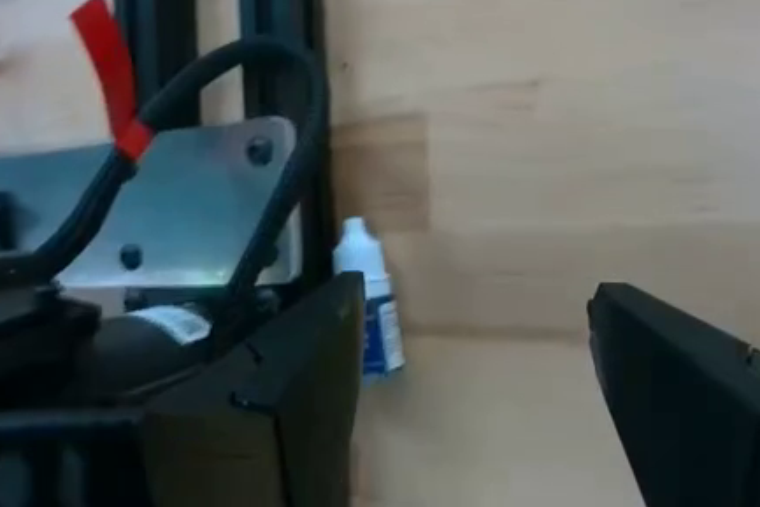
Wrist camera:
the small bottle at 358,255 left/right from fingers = 3 cm to the left
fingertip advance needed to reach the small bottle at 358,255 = 6 cm
